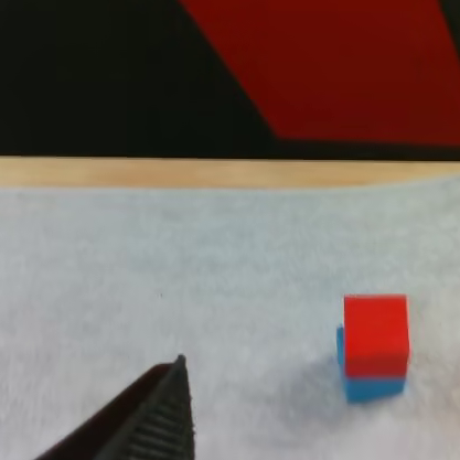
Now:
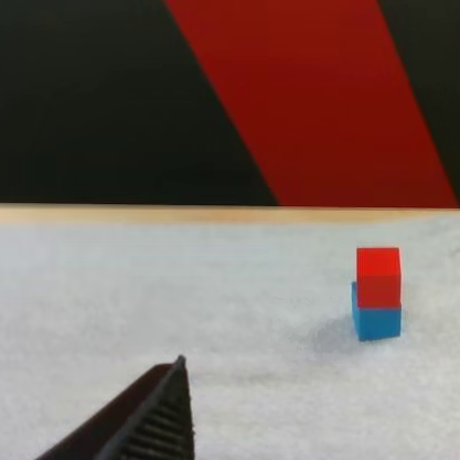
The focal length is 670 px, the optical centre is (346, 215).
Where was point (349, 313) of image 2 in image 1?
[333, 355]
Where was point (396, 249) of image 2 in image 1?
[402, 299]
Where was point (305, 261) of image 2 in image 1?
[272, 257]
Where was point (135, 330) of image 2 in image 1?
[39, 381]
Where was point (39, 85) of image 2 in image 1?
out of view
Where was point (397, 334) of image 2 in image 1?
[399, 392]
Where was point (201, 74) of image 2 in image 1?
out of view
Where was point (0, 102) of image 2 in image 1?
out of view
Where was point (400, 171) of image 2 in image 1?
[400, 48]
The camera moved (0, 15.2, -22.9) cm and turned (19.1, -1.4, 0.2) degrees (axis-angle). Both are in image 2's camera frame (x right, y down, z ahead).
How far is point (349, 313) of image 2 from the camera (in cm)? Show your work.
Same point in image 1: (333, 355)
Lens distortion: small
Without the rotation = (333, 355) rotated by (-19.1, 1.4, -0.2) degrees = (350, 616)
Shift in y = 616 - 313 = 303 px
Pixels from centre = 616 - 215 = 401 px
Depth = (focal length * move down - pixels from centre * move ahead) / shift = (670 * 15.2 - 401 * (-22.9)) / 303 = (10184 - (-9182.9)) / 303 = 19366.9 / 303 = 63.9 cm
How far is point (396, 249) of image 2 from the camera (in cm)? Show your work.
Same point in image 1: (402, 299)
Lens distortion: small
Without the rotation = (402, 299) rotated by (-19.1, 1.4, -0.2) degrees = (426, 546)
Shift in y = 546 - 249 = 297 px
Pixels from centre = 546 - 215 = 331 px
Depth = (focal length * move down - pixels from centre * move ahead) / shift = (670 * 15.2 - 331 * (-22.9)) / 297 = (10184 - (-7579.9)) / 297 = 17763.9 / 297 = 59.8 cm
